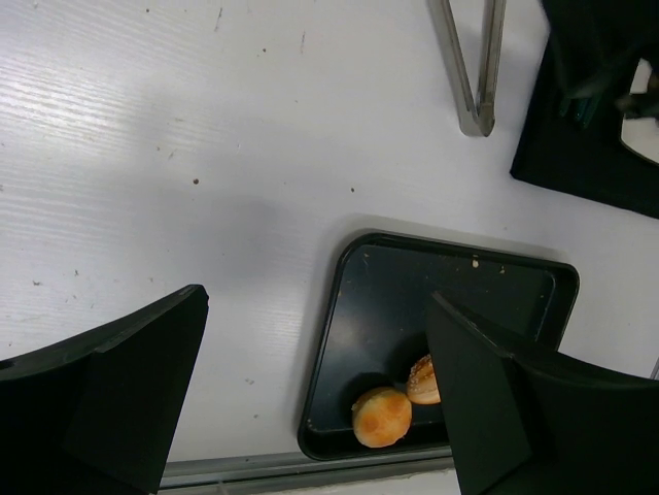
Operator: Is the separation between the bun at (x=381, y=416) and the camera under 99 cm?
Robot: yep
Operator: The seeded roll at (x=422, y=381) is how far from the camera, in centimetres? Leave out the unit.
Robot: 41.8
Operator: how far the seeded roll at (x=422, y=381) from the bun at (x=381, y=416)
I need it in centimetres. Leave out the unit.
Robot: 5.5
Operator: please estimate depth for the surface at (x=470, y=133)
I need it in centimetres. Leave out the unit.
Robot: 39.8
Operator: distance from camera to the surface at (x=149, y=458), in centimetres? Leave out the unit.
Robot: 10.5
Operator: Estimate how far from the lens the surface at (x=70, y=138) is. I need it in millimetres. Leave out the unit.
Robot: 269
